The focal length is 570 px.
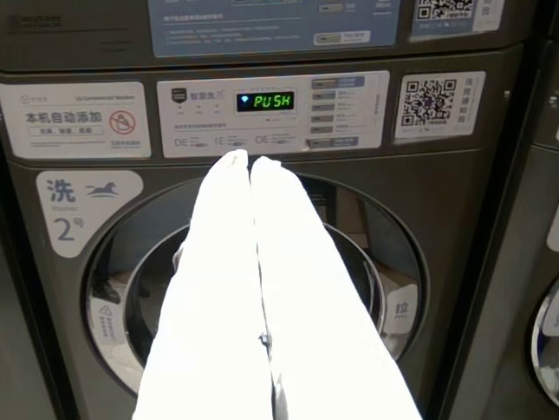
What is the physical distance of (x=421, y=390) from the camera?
1.086 metres

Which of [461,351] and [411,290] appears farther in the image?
[461,351]

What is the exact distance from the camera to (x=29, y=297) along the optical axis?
0.934 metres

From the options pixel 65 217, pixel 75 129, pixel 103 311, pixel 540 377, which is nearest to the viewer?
pixel 75 129

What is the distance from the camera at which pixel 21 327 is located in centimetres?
94.1

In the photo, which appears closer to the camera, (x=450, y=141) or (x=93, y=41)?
(x=93, y=41)

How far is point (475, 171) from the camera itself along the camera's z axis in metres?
0.826

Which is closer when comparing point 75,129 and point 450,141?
point 75,129

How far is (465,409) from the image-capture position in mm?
1105

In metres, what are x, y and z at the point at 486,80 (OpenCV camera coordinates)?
(0.252, -0.160, 0.746)

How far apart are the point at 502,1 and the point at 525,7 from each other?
0.120 ft

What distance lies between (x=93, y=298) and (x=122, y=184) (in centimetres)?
22.7

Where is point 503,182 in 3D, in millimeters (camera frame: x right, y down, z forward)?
(318, -40, 875)

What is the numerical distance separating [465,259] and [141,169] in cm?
51.5

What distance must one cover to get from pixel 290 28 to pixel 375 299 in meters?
0.459

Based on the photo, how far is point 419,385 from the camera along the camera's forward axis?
1074 millimetres

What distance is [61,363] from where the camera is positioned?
42.55 inches

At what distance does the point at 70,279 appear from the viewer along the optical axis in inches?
33.59

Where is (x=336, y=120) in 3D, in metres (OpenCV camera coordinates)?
(0.070, -0.113, 0.737)

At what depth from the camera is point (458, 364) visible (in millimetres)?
1072

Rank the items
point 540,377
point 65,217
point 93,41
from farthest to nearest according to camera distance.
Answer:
point 540,377
point 65,217
point 93,41

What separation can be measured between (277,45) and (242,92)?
70 mm

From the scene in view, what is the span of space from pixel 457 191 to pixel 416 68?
0.673ft
